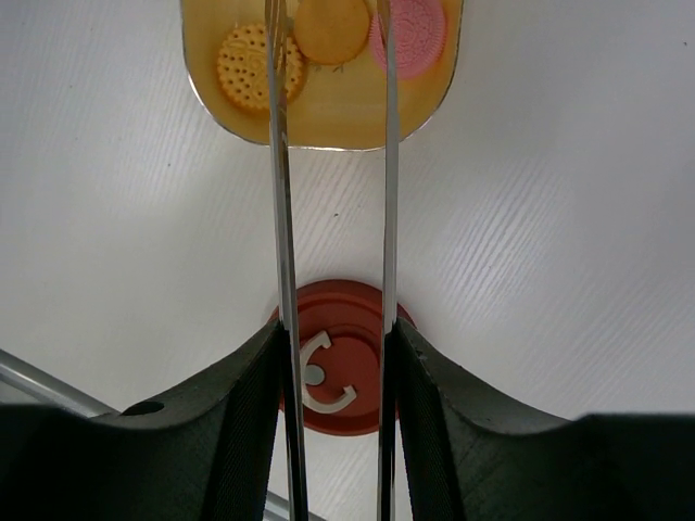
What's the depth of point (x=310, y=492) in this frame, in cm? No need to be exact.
36 cm
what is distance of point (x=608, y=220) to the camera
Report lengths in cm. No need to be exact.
25 cm
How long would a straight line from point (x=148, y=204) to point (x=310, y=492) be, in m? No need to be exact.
0.27 m
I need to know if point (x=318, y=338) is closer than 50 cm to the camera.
Yes
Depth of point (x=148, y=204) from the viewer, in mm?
293 mm
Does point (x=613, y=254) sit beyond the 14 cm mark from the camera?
Yes
